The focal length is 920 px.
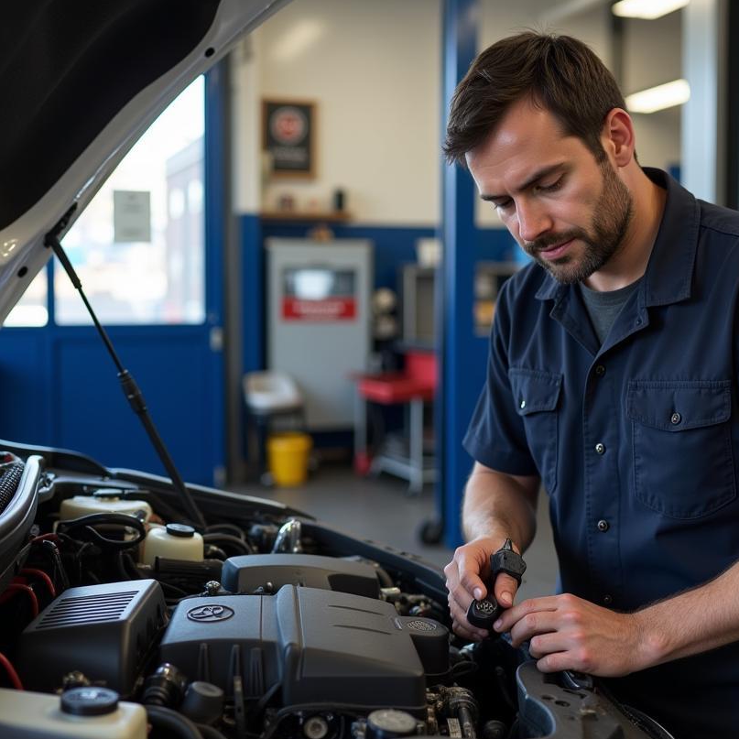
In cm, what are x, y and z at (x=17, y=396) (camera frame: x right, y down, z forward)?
(-203, 16, 528)

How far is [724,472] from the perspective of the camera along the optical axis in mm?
1280

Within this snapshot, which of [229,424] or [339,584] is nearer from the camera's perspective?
[339,584]

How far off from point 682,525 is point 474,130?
0.63 metres

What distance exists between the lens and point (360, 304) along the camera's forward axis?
697cm

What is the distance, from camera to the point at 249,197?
674 cm

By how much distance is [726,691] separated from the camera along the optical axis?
129 cm

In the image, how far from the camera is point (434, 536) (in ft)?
15.2

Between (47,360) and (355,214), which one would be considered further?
(355,214)

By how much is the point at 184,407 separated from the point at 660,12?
179 inches

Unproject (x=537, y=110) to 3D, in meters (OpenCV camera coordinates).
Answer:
(0.23, -0.36, 1.28)

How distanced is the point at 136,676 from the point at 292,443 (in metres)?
5.37

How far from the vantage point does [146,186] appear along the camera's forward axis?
205 inches

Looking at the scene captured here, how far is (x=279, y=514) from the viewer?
5.99 feet

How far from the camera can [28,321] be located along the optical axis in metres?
5.28

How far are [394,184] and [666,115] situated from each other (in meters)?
2.91

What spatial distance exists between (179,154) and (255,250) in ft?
4.39

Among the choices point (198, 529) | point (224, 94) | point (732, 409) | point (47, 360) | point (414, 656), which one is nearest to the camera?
point (414, 656)

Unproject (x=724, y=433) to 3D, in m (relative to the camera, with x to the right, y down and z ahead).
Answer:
(0.49, 0.09, 1.28)

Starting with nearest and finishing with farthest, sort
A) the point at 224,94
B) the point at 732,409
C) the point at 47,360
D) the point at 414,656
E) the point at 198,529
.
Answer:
the point at 414,656
the point at 732,409
the point at 198,529
the point at 47,360
the point at 224,94

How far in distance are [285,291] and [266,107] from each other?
1465 millimetres

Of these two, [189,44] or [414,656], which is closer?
[414,656]

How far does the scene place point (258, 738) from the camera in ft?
3.29
